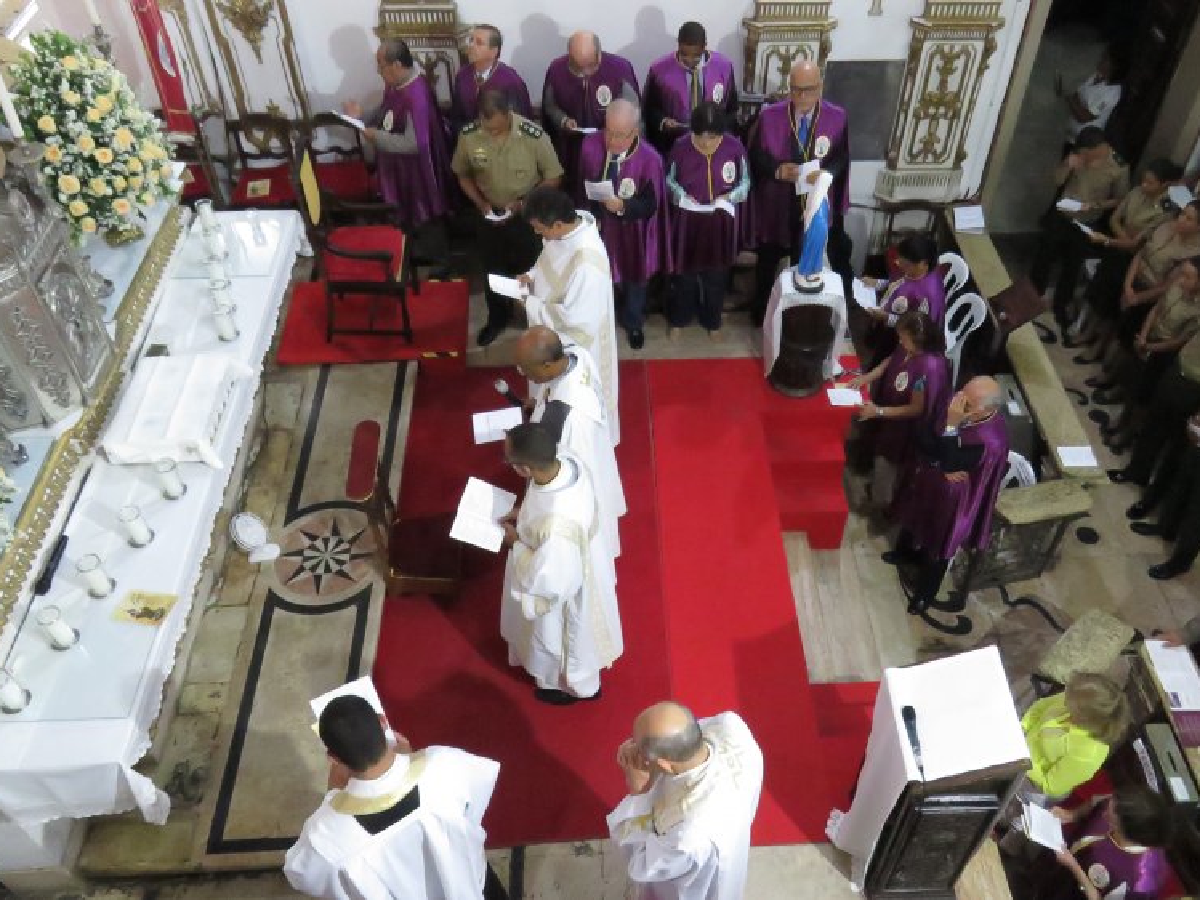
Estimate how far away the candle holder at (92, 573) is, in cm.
381.6
